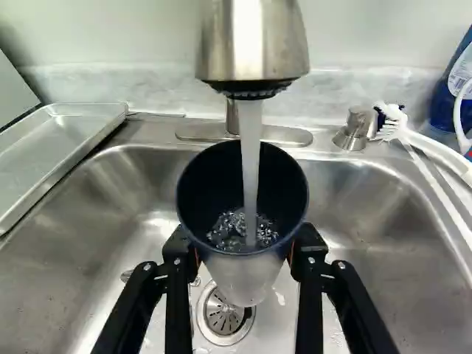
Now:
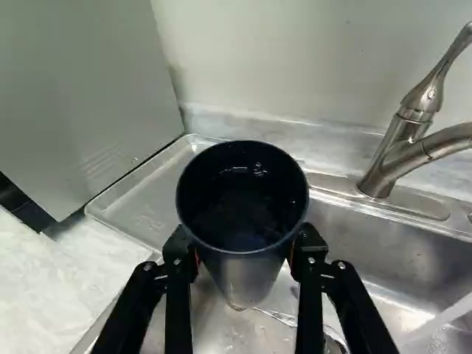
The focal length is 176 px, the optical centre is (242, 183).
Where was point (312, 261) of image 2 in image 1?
on the gripper
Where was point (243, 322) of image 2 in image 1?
hidden
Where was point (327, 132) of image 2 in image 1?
[194, 75]
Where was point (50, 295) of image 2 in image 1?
out of view
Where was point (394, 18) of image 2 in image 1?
out of view
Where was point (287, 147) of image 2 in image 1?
[163, 101]
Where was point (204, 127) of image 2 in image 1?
[66, 94]
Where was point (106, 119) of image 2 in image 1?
out of view
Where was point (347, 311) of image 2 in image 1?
on the gripper
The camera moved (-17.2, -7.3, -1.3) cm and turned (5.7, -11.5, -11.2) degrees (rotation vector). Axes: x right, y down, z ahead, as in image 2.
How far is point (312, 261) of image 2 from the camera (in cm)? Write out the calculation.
Same point in image 1: it moves with the camera, so can't triangulate
Estimated depth ≈ 12.0 cm
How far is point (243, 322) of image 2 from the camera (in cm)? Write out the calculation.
Same point in image 1: hidden, so can't triangulate
Estimated depth ≈ 37.3 cm
